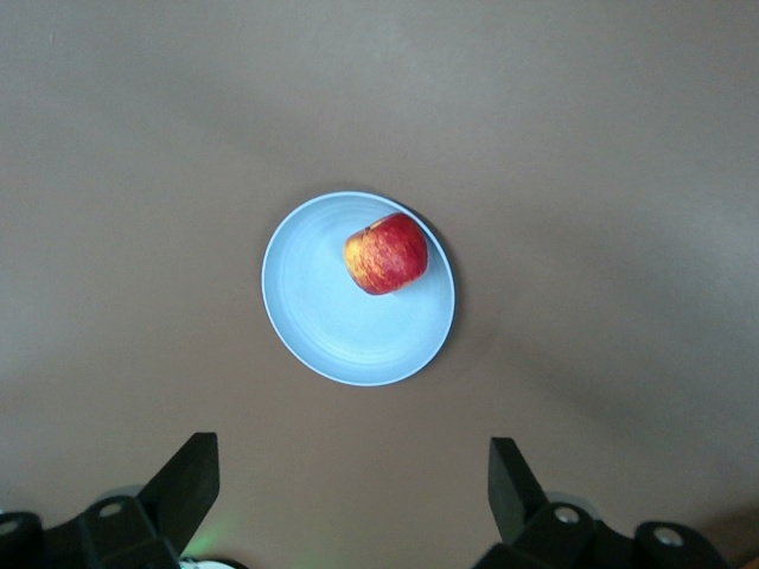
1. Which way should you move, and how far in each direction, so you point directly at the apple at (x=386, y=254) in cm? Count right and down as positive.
+1.2, -7.2
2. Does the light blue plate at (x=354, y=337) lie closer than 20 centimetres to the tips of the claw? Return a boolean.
False
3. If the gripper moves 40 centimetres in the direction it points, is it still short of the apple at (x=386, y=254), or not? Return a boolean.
False
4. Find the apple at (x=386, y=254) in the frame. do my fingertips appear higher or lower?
Lower
